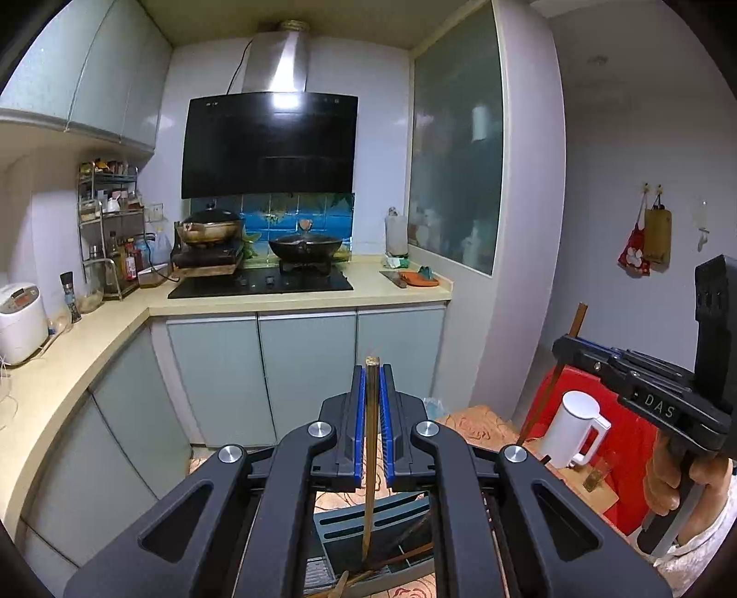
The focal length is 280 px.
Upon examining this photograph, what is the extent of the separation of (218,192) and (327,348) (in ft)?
2.894

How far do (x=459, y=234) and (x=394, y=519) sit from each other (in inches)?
40.54

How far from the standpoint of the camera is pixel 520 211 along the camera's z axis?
2.560ft

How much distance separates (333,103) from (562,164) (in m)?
1.044

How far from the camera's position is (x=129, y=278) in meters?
0.937

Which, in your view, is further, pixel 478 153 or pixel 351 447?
pixel 478 153

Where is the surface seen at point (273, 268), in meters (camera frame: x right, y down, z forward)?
(-0.437, -0.171, 1.266)

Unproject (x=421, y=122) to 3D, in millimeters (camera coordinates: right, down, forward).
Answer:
(279, -958, 1241)

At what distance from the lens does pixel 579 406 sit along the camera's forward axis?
61.0 cm

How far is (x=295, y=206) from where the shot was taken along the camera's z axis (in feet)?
4.456

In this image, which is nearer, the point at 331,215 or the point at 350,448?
the point at 350,448

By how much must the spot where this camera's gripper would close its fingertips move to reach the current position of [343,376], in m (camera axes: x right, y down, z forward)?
(-0.099, 0.253, 0.996)

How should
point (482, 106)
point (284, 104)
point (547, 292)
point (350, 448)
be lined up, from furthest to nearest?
point (284, 104), point (547, 292), point (482, 106), point (350, 448)

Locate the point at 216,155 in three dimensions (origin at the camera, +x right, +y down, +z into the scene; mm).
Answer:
(-700, -694, 1045)

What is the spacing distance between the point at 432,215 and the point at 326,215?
0.544 m

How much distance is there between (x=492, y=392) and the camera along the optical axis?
1031 mm

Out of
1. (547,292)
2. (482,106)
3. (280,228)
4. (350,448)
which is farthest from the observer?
(280,228)

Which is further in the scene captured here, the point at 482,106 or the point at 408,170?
the point at 408,170

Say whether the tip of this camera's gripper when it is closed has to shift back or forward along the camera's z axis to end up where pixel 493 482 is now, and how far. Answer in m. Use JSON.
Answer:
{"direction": "back", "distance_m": 0.073}

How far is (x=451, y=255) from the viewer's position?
1.128 m

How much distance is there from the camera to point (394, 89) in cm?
125.9

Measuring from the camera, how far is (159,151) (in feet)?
3.347

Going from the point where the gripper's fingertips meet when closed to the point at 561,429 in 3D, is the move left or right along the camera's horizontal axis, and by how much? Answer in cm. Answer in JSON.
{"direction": "right", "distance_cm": 56.2}

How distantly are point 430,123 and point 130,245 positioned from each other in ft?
5.105

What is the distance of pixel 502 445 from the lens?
0.490 m

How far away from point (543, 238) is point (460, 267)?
13.58 inches

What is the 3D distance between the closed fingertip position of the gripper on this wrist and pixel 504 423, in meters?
0.571
